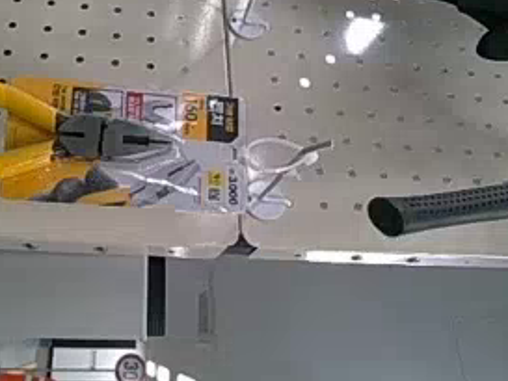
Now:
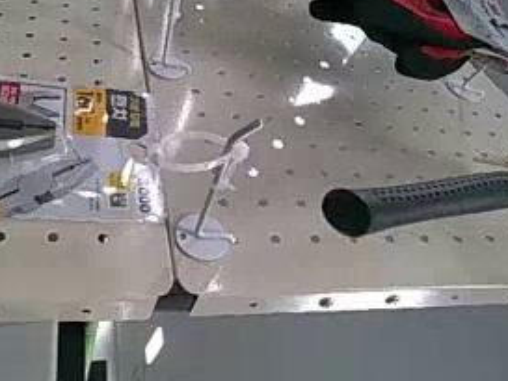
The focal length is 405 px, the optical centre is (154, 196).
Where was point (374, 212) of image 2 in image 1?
[407, 221]
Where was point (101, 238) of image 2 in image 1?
hidden
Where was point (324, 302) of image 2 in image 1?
[356, 257]
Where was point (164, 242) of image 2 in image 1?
hidden
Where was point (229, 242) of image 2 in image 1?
[286, 206]
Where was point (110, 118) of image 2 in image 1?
[210, 123]
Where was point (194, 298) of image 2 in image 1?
[253, 248]
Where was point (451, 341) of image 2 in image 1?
[472, 268]
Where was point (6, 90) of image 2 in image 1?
[132, 101]
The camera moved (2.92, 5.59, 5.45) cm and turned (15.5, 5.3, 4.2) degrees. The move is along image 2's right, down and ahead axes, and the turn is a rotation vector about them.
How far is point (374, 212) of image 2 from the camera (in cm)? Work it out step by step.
Same point in image 1: (407, 221)
Lens distortion: small
Without the rotation = (407, 221) rotated by (-15.5, -5.3, -4.2) degrees = (373, 313)
Shift in y = 313 - 212 = 101 px
Pixels from centre = 313 - 196 = 117 px
Depth = (focal length · move down - pixels from centre · move ahead) / shift = (405 · 5.59 - 117 · 5.45) / 101 = (2263.95 - 637.65) / 101 = 1626.3 / 101 = 16.1 cm
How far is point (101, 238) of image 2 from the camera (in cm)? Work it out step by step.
Same point in image 1: hidden, so can't triangulate
Estimated depth ≈ 24.0 cm
